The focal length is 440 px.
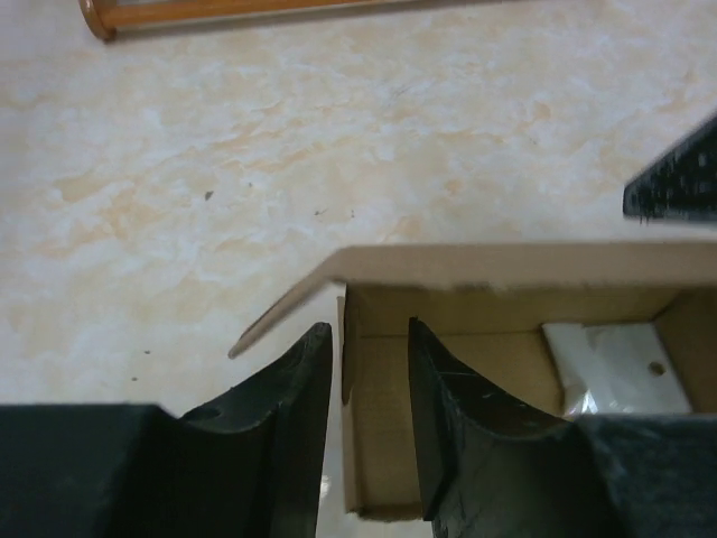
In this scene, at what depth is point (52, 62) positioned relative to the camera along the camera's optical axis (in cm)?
37.4

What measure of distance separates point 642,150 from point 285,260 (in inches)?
10.88

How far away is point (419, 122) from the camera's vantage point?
33.8cm

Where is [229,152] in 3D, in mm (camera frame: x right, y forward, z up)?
(-99, 321, 86)

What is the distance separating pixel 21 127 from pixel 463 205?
0.341 metres

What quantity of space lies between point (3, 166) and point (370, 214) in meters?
0.270

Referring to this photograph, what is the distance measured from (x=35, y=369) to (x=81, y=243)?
0.083 m

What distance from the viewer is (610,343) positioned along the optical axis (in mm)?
249

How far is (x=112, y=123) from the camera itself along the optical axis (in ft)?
1.104

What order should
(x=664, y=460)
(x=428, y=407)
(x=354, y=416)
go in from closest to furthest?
(x=664, y=460) → (x=428, y=407) → (x=354, y=416)

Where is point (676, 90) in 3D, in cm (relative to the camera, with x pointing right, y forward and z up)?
(26.0, 36.0, 14.9)

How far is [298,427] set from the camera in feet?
0.253

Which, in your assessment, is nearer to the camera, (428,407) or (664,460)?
(664,460)

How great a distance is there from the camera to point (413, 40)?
39.1 cm

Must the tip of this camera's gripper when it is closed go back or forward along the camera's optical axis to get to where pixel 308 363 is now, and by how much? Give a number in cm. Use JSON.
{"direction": "back", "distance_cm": 5.0}

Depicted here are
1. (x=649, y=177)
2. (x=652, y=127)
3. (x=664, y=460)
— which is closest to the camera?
(x=664, y=460)

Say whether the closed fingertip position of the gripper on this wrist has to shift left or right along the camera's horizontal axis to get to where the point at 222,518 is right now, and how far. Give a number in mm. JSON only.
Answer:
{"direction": "left", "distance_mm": 17}

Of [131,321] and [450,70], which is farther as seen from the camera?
[450,70]

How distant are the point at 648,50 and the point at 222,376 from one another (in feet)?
1.450

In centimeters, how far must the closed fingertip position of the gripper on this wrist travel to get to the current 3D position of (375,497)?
11.2

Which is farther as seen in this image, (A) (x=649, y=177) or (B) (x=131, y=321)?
(B) (x=131, y=321)

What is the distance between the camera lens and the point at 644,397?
0.768 ft

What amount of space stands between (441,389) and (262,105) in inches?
12.53

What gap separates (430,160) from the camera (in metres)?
0.318

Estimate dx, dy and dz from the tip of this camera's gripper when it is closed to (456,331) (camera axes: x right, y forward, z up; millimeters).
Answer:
(51, 96, -15)

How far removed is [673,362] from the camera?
24.0 cm

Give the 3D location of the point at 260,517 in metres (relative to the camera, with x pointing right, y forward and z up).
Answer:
(-0.015, 0.063, -0.036)
